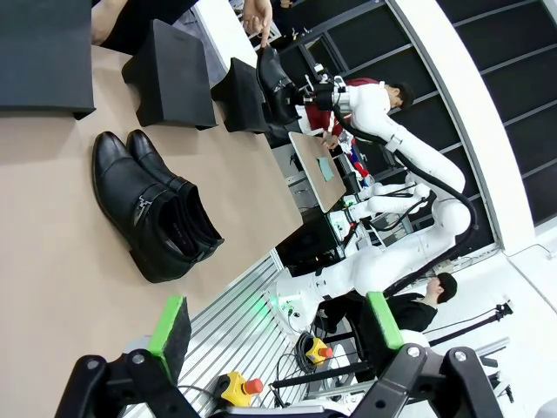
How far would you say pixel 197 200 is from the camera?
1.751ft

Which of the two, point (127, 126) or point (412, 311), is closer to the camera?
point (127, 126)

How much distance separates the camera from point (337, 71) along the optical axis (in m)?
4.262

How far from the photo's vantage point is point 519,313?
2467 mm

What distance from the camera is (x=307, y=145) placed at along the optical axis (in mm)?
2310

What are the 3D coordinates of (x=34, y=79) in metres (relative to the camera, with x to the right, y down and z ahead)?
(-0.324, -0.179, 0.302)

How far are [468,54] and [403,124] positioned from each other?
1447 millimetres

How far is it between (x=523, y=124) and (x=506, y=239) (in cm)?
167.1

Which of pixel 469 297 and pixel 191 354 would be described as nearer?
pixel 191 354

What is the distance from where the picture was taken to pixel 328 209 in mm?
2126

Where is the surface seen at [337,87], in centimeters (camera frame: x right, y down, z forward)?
(18.6, -39.7, 92.9)

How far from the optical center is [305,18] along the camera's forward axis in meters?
4.124

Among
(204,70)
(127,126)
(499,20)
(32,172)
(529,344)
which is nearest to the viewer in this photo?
(32,172)

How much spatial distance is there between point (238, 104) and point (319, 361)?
3.084 feet

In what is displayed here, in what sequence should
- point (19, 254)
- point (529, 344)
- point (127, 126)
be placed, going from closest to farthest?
point (19, 254) < point (127, 126) < point (529, 344)

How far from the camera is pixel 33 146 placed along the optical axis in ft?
1.165

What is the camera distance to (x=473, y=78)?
3.459 meters

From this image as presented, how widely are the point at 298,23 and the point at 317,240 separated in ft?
12.077

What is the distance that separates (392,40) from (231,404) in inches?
183.95

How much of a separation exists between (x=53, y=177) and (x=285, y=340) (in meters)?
0.899

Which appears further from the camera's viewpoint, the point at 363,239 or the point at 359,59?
the point at 359,59

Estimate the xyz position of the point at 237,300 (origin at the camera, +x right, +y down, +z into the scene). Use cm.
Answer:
(-12.1, 25.8, 90.7)

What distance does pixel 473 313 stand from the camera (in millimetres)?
2966
